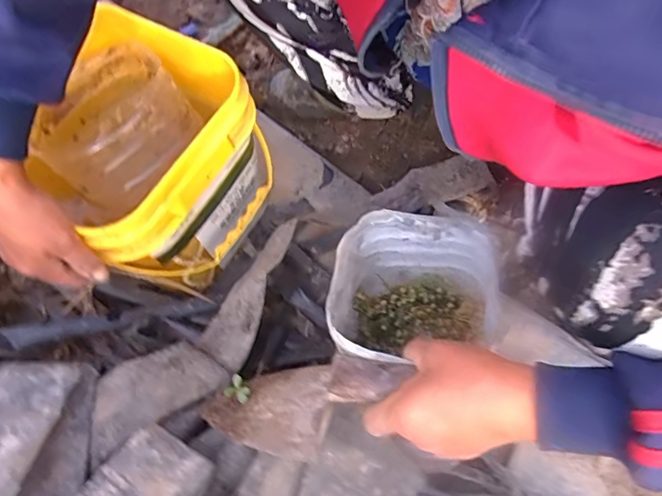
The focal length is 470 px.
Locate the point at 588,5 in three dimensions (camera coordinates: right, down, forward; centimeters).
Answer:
(8.4, -8.0, 14.9)

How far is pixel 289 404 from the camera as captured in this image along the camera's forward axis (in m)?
0.405

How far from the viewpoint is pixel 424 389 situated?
0.313 m

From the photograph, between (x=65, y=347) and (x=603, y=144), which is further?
(x=65, y=347)

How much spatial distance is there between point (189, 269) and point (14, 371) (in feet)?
0.616

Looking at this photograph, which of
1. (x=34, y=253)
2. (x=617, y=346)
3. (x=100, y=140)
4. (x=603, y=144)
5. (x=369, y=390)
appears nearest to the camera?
(x=603, y=144)

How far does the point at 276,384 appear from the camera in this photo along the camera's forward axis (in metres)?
0.423

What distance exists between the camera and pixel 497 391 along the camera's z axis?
0.288 m

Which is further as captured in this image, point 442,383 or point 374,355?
point 374,355

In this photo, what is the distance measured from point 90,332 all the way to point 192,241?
14.6cm

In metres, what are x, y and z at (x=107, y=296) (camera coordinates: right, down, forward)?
(-0.264, 0.058, 0.585)

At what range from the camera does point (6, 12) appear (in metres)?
0.314

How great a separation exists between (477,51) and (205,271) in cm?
45.2

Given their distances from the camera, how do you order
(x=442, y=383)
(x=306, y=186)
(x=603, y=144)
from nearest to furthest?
1. (x=603, y=144)
2. (x=442, y=383)
3. (x=306, y=186)

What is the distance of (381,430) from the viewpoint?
336mm

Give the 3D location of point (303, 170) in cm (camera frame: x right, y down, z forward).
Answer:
(-3.8, -10.9, 67.1)

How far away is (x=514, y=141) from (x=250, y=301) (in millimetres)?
350

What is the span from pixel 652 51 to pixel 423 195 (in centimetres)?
44.9

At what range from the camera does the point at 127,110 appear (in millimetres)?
472

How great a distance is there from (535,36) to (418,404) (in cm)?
23.4

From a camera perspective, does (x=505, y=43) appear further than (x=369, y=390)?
No

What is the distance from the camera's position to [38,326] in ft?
1.680

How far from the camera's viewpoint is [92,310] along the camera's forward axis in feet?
1.866
